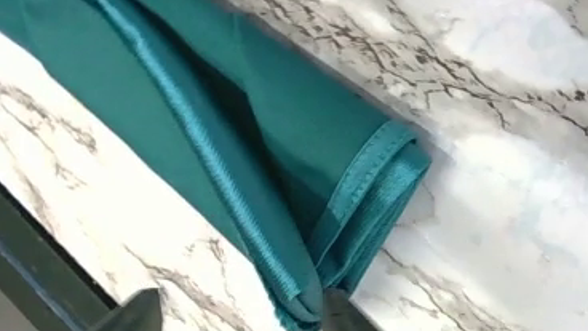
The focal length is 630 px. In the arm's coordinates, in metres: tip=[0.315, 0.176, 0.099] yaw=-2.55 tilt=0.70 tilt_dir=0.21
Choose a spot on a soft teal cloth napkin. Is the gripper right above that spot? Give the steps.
Soft teal cloth napkin: at (302, 173)
Where the gripper would land: (387, 177)
Offset right in the image: about -0.029 m
Offset up in the image: about -0.008 m
Image right, in the arm's axes = (cos(yaw), sin(yaw)) = (cos(-2.55), sin(-2.55)) = (-0.830, -0.558)
Image up, in the arm's axes = (-sin(yaw), cos(yaw)) = (0.558, -0.830)
Move = offset right * image right + offset up * image up = -0.029 * (-0.830, -0.558) + (-0.008) * (0.558, -0.830) = (0.020, 0.023) m
Target = tip + move = (0.315, 0.176) + (0.020, 0.023) = (0.335, 0.199) m
Length of the move = sqrt(0.020^2 + 0.023^2) = 0.030 m
Lined up (within 0.02 m)? 0.030 >= 0.02, so no
